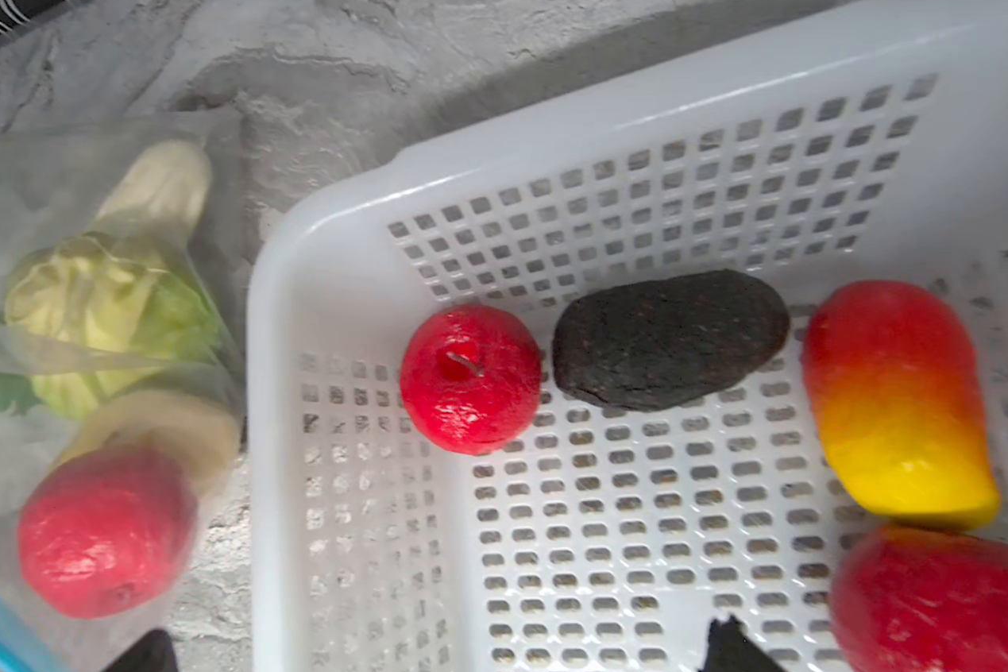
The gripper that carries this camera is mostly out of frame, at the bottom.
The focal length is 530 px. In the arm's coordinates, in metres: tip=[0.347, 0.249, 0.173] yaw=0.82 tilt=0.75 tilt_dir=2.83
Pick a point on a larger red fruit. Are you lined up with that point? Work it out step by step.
Larger red fruit: pixel (970, 636)
Going straight down, the gripper lands at: (564, 542)
Error right in the image: about 0.117 m
Error up in the image: about -0.013 m
Image right, in the arm's axes = (cos(yaw), sin(yaw)) = (cos(0.82), sin(0.82)) = (0.682, 0.731)
Image up, in the arm's axes = (-sin(yaw), cos(yaw)) = (-0.731, 0.682)
Move = error right * image right + error up * image up = 0.117 * (0.682, 0.731) + (-0.013) * (-0.731, 0.682) = (0.089, 0.077) m
New position = tip + move = (0.347, 0.249) + (0.089, 0.077) = (0.436, 0.326) m
Distance to move = sqrt(0.089^2 + 0.077^2) = 0.118 m
Lined up (within 0.02 m)? 0.118 >= 0.02, so no
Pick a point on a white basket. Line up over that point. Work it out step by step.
White basket: pixel (334, 636)
Going straight down, the gripper lands at: (564, 542)
Error right in the image: about -0.067 m
Error up in the image: about -0.023 m
Image right, in the arm's axes = (cos(yaw), sin(yaw)) = (cos(0.82), sin(0.82)) = (0.682, 0.731)
Image up, in the arm's axes = (-sin(yaw), cos(yaw)) = (-0.731, 0.682)
Move = error right * image right + error up * image up = -0.067 * (0.682, 0.731) + (-0.023) * (-0.731, 0.682) = (-0.029, -0.065) m
New position = tip + move = (0.347, 0.249) + (-0.029, -0.065) = (0.318, 0.184) m
Distance to move = sqrt((-0.029)^2 + (-0.065)^2) = 0.071 m
Already lined up (within 0.02 m)? 0.071 >= 0.02, so no
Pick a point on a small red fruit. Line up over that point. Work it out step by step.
Small red fruit: pixel (469, 380)
Going straight down, the gripper lands at: (564, 542)
Error right in the image: about -0.026 m
Error up in the image: about 0.062 m
Image right, in the arm's axes = (cos(yaw), sin(yaw)) = (cos(0.82), sin(0.82)) = (0.682, 0.731)
Image up, in the arm's axes = (-sin(yaw), cos(yaw)) = (-0.731, 0.682)
Move = error right * image right + error up * image up = -0.026 * (0.682, 0.731) + 0.062 * (-0.731, 0.682) = (-0.063, 0.023) m
New position = tip + move = (0.347, 0.249) + (-0.063, 0.023) = (0.284, 0.272) m
Distance to move = sqrt((-0.063)^2 + 0.023^2) = 0.067 m
Already lined up (within 0.02 m)? 0.067 >= 0.02, so no
